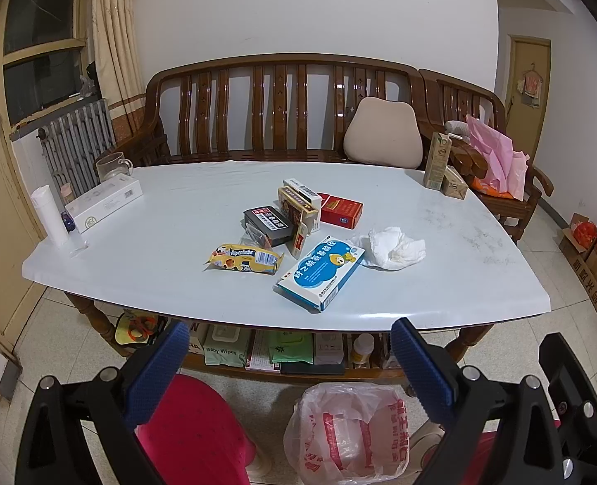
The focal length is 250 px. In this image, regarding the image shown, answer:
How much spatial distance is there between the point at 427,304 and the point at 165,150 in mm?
1682

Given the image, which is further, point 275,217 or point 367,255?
point 275,217

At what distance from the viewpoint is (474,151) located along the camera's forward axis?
86.4cm

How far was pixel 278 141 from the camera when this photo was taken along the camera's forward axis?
135.5 cm

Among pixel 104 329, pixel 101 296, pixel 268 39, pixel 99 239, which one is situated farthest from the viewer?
pixel 268 39

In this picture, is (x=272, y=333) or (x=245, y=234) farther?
(x=272, y=333)

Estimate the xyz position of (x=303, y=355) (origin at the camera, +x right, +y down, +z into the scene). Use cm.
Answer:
(1.3, 25.4, 53.4)

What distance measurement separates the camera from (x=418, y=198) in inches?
19.85

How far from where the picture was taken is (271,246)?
0.365 metres

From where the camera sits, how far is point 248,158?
130.4 centimetres

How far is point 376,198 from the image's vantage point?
19.64 inches

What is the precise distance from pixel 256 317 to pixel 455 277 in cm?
28.8

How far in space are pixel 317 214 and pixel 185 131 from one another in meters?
1.408

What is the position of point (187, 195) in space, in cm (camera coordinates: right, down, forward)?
(-23.9, -10.3, 50.6)

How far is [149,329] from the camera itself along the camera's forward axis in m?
0.543

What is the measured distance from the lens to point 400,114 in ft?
3.731

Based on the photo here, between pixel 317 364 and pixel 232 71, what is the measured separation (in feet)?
5.062

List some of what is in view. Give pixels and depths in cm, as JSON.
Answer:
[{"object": "table", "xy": [126, 236], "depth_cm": 39.6}, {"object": "crumpled tissue", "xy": [395, 247], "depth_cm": 34.6}, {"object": "plastic bag", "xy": [347, 433], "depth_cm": 53.6}]
